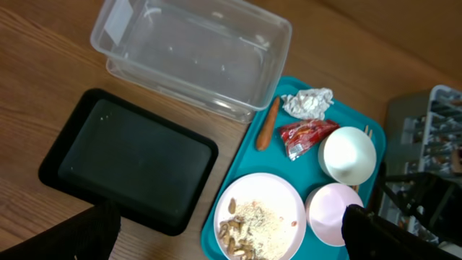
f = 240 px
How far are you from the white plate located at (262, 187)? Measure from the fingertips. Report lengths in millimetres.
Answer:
About 397 millimeters.
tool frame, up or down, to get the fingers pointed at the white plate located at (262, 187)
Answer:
Down.
